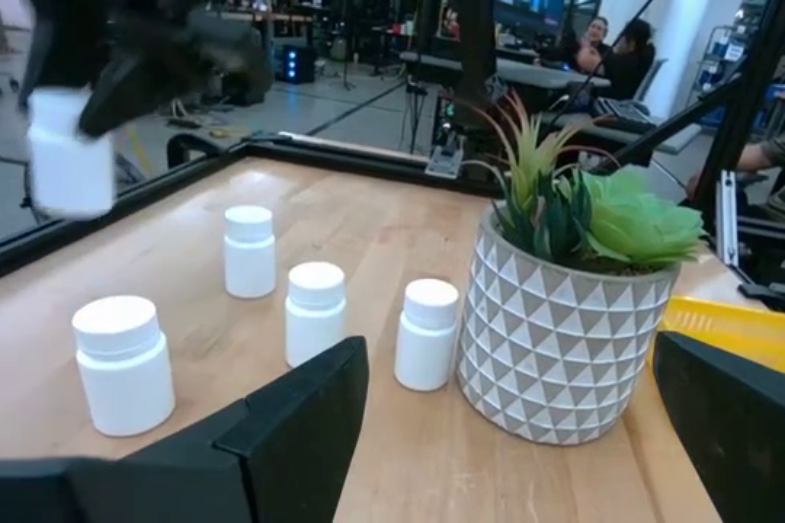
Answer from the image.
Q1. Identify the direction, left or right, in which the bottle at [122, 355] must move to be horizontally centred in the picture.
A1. Right

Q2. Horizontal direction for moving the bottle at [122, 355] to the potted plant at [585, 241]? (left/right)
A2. Right

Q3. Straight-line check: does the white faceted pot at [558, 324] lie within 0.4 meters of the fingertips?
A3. Yes

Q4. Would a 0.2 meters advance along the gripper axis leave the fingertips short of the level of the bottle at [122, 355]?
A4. No

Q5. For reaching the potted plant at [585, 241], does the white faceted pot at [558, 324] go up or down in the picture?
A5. Up

